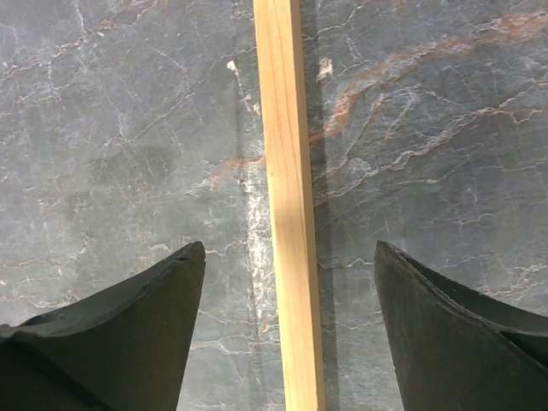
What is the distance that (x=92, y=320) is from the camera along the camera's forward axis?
74 mm

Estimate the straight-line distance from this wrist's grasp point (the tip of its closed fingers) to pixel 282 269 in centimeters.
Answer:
3.9

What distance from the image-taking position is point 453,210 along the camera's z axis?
15.8 cm

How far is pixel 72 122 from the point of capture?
0.751ft

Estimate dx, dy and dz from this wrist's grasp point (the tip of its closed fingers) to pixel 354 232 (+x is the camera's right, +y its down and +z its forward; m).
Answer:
(0.033, -0.005, 0.026)

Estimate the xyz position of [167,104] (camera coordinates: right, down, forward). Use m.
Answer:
(-0.057, -0.054, 0.203)

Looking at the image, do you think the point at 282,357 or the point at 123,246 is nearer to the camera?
the point at 282,357

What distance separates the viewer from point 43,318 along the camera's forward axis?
0.254 ft

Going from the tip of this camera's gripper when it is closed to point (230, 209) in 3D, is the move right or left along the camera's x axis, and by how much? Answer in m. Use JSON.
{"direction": "left", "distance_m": 0.029}

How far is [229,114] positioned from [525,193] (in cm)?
14.0

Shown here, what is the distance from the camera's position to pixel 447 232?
160mm

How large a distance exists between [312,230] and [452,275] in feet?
0.219

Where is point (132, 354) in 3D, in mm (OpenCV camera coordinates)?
(-32, 34, 85)

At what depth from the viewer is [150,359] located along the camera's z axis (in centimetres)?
9.5

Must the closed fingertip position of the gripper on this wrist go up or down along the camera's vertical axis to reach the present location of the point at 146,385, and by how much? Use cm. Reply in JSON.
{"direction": "down", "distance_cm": 2.7}

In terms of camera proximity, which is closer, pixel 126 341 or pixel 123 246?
pixel 126 341

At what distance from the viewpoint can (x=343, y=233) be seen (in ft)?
0.581

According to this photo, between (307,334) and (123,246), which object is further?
(123,246)

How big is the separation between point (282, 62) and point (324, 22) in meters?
0.026

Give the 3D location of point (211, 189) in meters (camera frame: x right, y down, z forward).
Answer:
(-0.033, -0.008, 0.200)

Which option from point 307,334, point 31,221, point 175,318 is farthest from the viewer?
point 31,221

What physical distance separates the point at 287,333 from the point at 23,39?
23.7 cm

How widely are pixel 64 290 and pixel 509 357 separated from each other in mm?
267

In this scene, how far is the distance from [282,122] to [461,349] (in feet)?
0.423

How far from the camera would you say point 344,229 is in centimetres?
17.7

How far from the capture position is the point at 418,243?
0.541 ft

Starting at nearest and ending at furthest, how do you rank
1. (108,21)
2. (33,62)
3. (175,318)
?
1. (175,318)
2. (108,21)
3. (33,62)
